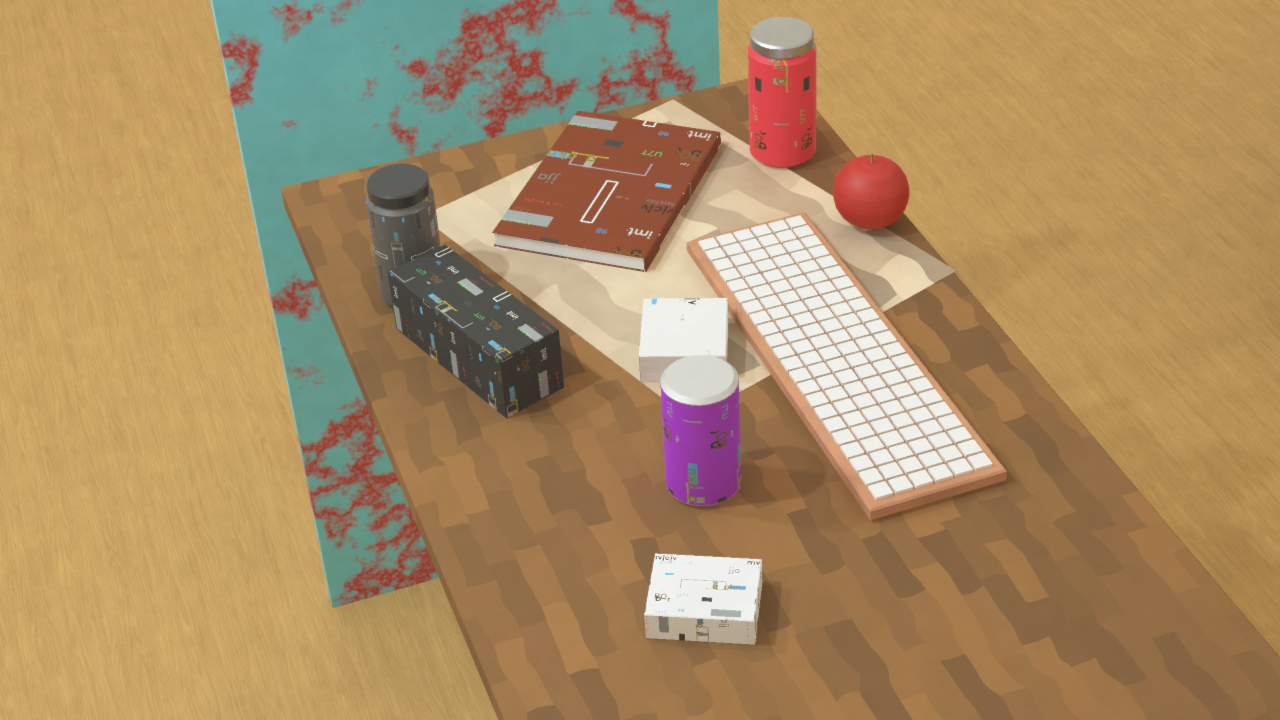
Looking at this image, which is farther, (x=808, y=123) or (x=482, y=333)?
(x=808, y=123)

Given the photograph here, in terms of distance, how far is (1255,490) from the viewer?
302.2 cm

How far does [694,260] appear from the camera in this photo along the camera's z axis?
207.8 centimetres

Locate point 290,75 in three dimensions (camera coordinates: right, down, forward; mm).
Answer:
(-407, -331, 2416)

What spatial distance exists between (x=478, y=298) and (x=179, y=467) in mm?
1380

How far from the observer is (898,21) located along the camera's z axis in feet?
13.594

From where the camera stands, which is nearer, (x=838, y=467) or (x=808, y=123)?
(x=838, y=467)

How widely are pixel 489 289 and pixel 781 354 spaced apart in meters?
0.280

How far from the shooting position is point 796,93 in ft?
7.044

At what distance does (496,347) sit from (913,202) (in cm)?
188.7

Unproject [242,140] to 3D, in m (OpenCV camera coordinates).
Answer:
(-0.468, -0.258, 2.444)

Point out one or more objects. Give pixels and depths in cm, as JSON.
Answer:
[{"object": "can", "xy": [701, 430], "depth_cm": 174.1}, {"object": "book", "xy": [608, 191], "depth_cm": 215.8}]

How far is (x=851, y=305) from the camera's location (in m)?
1.986

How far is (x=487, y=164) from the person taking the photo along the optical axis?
2.244 meters

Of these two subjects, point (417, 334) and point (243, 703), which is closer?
point (417, 334)

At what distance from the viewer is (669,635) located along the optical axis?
167.4 centimetres

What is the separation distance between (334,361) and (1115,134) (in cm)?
172.7

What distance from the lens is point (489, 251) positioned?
211.4 centimetres
